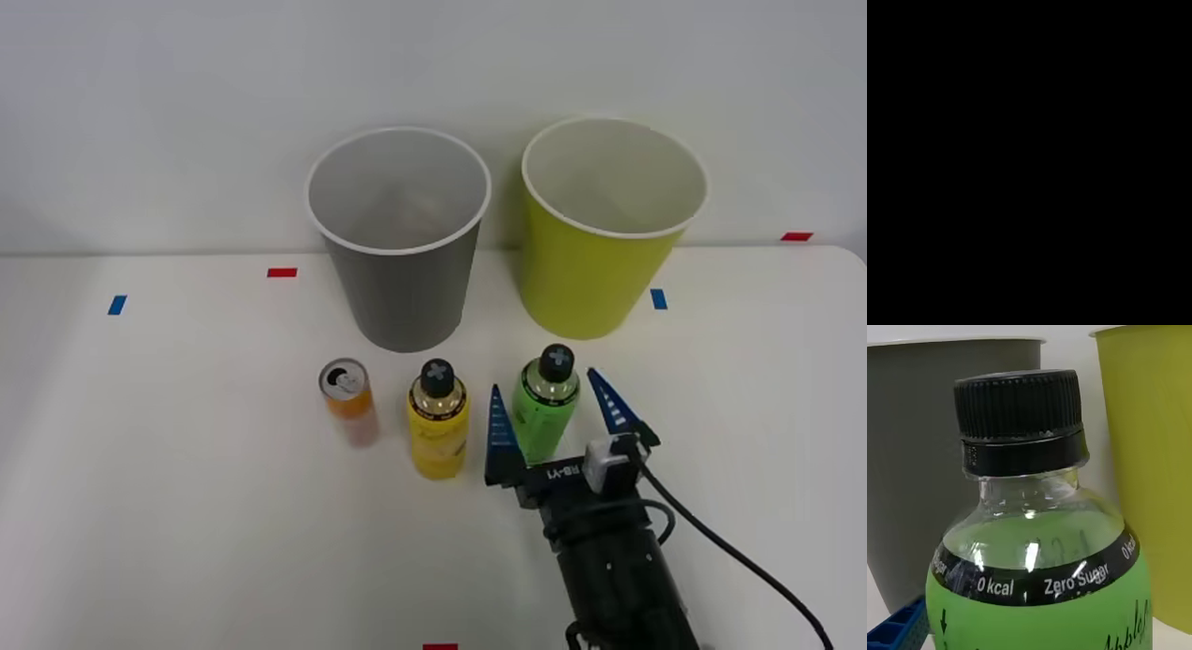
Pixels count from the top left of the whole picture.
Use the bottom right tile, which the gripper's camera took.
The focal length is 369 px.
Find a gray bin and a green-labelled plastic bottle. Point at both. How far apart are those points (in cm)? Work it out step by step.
Gray bin: at (911, 448), depth: about 23.4 cm
Green-labelled plastic bottle: at (1046, 625), depth: about 7.7 cm
Difference in the image plane: about 11.2 cm
Depth difference = 23.4 - 7.7 = 15.7 cm
Straight-line distance = sqrt(difference in the image plane^2 + depth difference^2) = sqrt(11.2^2 + 15.7^2) = 19.3 cm
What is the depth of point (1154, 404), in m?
0.231
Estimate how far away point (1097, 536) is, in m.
0.086
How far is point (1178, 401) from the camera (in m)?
0.219
